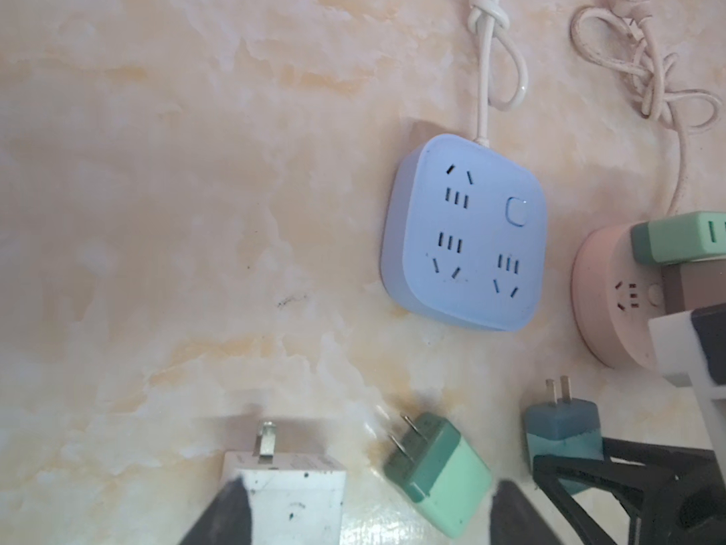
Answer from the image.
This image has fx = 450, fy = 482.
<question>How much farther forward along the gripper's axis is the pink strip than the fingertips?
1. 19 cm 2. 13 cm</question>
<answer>1</answer>
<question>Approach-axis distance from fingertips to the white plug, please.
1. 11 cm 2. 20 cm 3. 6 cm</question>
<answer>3</answer>
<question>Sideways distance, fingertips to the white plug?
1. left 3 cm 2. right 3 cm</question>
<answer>1</answer>
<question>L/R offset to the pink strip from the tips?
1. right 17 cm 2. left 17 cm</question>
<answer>1</answer>
